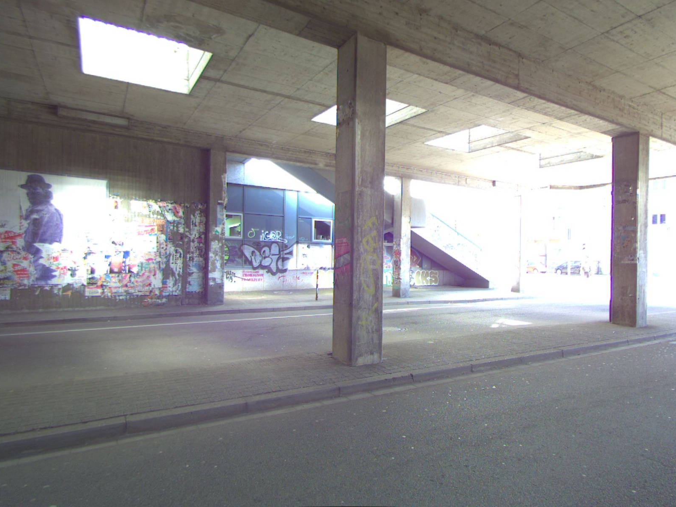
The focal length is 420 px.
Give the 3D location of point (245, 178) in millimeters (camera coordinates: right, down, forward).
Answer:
(-3633, -2856, 16565)

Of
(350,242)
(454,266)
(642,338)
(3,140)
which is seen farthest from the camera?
(454,266)

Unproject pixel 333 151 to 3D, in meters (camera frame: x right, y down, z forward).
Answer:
(-0.06, -1.29, 5.51)

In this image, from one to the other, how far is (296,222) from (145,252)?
706 cm

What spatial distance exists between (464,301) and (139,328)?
10.1 metres

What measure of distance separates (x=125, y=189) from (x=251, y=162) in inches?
236

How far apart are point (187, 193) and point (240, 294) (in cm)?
403

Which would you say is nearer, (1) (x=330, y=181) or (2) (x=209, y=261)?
(1) (x=330, y=181)

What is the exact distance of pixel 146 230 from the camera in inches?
462

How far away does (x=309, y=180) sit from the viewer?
15.9 metres

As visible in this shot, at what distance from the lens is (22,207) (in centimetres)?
1039

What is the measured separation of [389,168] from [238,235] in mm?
6386

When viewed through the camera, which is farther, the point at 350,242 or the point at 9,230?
the point at 9,230

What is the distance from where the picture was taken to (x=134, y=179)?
1159 cm

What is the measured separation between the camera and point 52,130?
1072 centimetres

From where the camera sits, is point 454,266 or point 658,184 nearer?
point 454,266

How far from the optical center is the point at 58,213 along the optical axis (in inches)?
423

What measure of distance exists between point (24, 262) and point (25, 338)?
3957 mm

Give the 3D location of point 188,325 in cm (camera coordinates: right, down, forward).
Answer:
(-314, 147, 887)

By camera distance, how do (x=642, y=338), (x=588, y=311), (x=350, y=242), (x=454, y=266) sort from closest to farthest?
(x=350, y=242) < (x=642, y=338) < (x=588, y=311) < (x=454, y=266)

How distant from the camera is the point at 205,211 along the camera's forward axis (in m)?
12.3

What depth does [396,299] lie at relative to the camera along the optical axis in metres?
14.5

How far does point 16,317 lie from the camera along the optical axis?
30.7 ft
